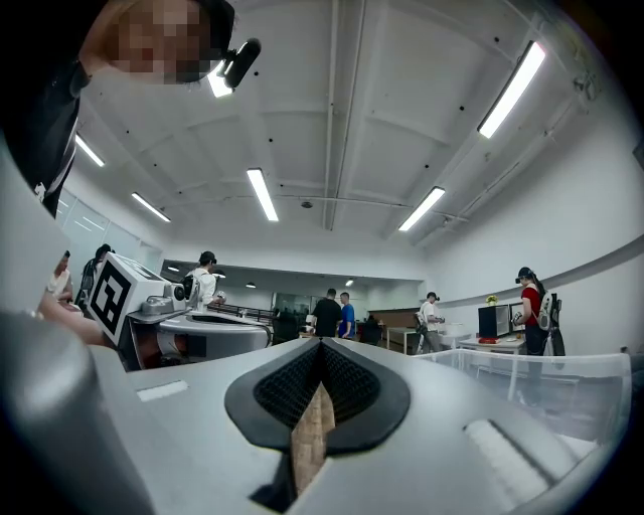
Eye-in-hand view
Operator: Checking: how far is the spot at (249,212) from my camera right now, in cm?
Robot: 365.7 centimetres
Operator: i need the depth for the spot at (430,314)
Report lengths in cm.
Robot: 241.8 centimetres
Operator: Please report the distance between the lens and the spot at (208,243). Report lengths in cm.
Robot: 365.2 centimetres
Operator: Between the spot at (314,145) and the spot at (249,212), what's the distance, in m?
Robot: 2.500 metres
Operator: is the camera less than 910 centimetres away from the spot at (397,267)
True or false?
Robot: True
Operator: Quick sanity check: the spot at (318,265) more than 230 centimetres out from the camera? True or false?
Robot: True
